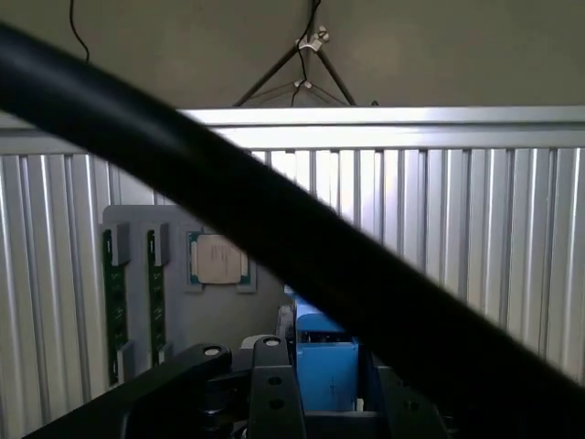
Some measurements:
Q: Depth reading at point (228, 76) in centimeters? Round it.
A: 113
Q: Distance of point (357, 128) from the lens in centimeters? Round it.
A: 32
Q: Figure out whether point (59, 180) or point (209, 17) is nearer the camera.
A: point (59, 180)
Q: What is the Euclidean distance between point (117, 324) and point (497, 252) in centimeters? Round it.
A: 35
Q: i need the depth for point (117, 324)
Report lengths in centimeters. Round it.
A: 31
Q: Depth estimate for point (324, 173), please. Report lengths in centimeters. Round it.
A: 33
Q: For this image, determine the depth of point (497, 252). Report lengths in centimeters. Round it.
A: 34
